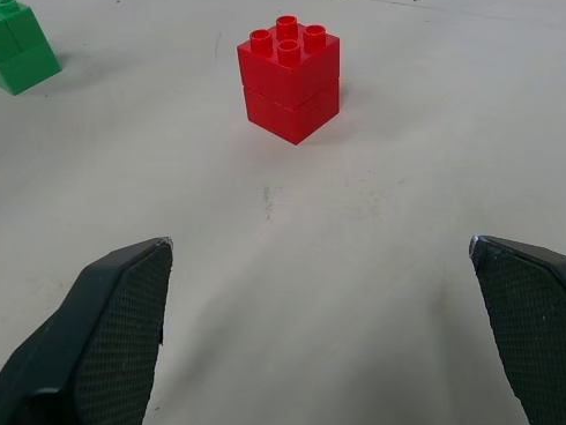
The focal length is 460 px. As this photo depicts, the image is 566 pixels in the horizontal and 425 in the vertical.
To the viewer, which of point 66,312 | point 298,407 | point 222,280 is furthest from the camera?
point 222,280

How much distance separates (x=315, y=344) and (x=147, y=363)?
57 mm

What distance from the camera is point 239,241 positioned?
0.516 feet

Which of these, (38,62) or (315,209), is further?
(38,62)

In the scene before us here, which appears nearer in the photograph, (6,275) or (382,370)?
(382,370)

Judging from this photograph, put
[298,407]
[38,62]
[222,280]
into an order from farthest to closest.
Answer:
1. [38,62]
2. [222,280]
3. [298,407]

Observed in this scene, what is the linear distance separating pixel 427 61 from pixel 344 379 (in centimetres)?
16.1

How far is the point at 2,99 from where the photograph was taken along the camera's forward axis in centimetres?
24.0

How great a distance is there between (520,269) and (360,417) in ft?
0.18

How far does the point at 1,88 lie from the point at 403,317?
243 mm

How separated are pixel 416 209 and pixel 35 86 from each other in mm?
212

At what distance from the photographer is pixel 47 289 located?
15.2 cm

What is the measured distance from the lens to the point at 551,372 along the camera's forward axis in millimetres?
74

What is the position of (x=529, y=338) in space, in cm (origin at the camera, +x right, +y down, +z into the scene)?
(4.3, 2.2, 8.1)

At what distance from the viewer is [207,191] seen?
0.18 metres

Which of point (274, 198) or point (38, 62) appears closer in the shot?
point (274, 198)

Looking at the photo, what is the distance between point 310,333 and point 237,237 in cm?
4.4

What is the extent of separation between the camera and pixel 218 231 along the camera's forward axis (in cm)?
16.1

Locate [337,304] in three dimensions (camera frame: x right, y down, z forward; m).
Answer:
(0.016, 0.027, 0.137)

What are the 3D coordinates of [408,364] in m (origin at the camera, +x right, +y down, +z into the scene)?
(0.033, 0.040, 0.121)

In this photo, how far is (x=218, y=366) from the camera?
0.13 meters

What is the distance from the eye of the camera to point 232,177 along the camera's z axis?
0.592 ft

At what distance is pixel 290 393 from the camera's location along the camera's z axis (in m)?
0.12
